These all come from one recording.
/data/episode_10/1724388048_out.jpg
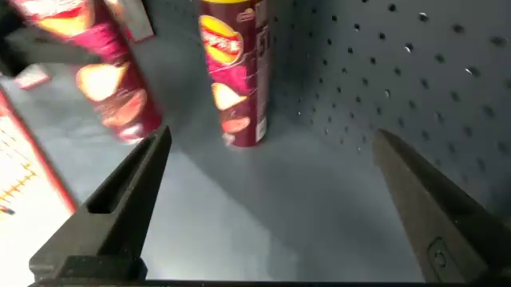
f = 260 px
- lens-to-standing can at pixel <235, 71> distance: 10.6 inches
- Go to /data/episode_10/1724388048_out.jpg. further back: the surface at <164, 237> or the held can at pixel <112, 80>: The surface at <164, 237>
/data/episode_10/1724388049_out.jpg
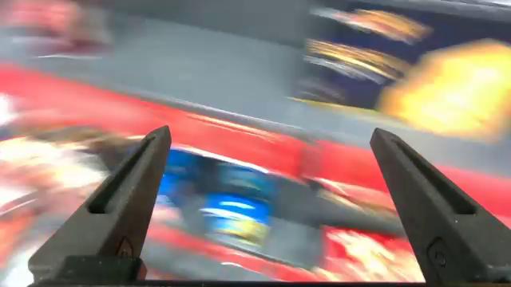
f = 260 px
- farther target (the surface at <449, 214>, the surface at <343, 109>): The surface at <343, 109>
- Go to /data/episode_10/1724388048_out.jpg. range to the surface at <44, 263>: 2.4 inches
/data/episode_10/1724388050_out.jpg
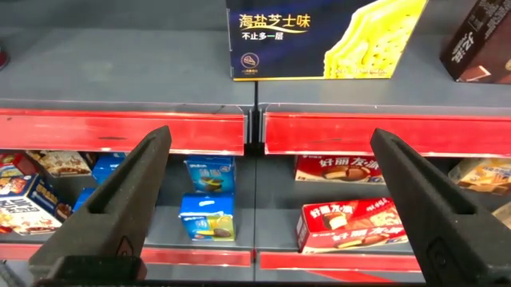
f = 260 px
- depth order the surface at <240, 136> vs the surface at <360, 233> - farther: The surface at <360, 233>
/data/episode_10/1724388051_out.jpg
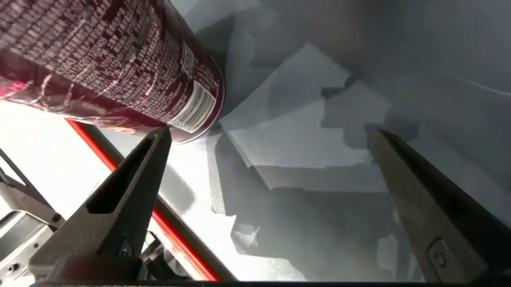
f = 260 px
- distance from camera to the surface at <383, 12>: 6.8 inches
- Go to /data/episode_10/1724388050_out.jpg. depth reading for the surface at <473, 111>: 9.6 inches
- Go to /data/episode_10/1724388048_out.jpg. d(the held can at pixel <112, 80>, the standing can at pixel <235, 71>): 4.5 inches
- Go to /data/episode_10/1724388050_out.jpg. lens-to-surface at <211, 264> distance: 23.9 inches
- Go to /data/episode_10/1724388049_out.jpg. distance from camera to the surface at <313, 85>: 10.2 inches
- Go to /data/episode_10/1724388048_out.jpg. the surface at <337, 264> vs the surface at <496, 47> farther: The surface at <337, 264>
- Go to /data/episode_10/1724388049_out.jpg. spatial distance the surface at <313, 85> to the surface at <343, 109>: 1.5 inches
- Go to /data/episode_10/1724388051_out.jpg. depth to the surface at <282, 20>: 7.1 inches
